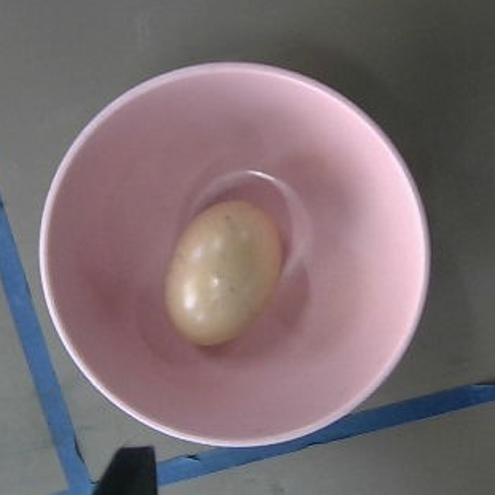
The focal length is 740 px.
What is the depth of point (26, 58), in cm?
30.1
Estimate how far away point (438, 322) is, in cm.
31.4
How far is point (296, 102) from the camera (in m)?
0.262
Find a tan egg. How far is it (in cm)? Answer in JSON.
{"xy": [223, 274], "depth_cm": 27.7}
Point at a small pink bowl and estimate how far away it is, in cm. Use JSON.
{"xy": [347, 339], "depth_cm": 28.4}
